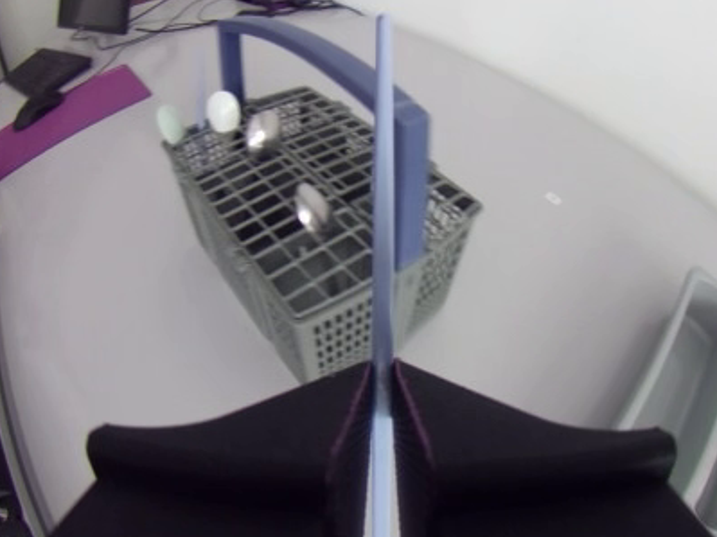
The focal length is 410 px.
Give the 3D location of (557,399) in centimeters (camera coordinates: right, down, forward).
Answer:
(16.2, 10.9, 29.5)

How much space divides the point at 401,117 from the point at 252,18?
15.2 cm

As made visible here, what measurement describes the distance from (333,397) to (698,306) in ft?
1.435

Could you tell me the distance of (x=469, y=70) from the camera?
68.0 centimetres

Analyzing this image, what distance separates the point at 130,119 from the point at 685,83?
878 millimetres

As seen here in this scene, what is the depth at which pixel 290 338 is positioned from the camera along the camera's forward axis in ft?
0.840

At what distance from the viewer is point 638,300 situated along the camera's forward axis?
1.177 feet

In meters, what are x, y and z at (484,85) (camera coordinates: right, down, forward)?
(0.217, -0.323, 0.642)

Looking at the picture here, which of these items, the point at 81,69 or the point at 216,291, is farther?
the point at 81,69

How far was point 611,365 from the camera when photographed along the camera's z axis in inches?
12.33

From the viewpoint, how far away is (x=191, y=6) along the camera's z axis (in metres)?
1.003

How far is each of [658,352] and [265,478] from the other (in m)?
0.339

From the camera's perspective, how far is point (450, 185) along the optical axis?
26.9 centimetres

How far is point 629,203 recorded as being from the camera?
0.461 meters

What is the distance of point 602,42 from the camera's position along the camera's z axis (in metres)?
0.509

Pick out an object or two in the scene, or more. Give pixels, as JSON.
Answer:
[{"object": "slim blue utensil", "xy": [385, 158]}]

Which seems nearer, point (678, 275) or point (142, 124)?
point (678, 275)

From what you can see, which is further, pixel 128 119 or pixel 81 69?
pixel 81 69
